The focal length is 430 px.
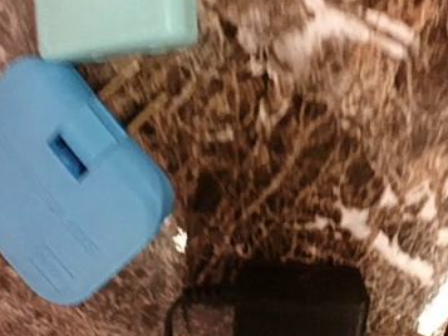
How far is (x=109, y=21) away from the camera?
9.6cm

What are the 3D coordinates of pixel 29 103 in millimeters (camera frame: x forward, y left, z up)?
(113, 55, 17)

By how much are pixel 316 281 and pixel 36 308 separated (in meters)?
0.101

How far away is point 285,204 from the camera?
12.4cm

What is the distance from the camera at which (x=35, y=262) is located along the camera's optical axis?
0.121 m

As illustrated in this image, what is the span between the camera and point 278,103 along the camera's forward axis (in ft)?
0.390

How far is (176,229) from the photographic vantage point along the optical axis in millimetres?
130

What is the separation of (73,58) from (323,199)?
79 millimetres

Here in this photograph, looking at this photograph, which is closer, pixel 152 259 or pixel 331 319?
pixel 331 319

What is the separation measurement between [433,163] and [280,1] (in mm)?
65

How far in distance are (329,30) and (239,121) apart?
36 millimetres

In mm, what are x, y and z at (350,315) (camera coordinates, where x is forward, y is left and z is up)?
(100, -31, -37)

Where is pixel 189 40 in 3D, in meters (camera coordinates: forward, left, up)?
(0.106, 0.009, 0.032)

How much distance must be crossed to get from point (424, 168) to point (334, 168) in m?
0.027

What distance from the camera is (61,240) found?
4.64 inches

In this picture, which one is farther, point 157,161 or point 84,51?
point 157,161

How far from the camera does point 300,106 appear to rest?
0.118m

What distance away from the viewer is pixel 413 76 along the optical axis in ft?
0.368

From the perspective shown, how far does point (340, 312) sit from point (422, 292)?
4.0 centimetres

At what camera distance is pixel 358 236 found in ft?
0.402

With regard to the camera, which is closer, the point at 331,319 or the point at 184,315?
the point at 331,319
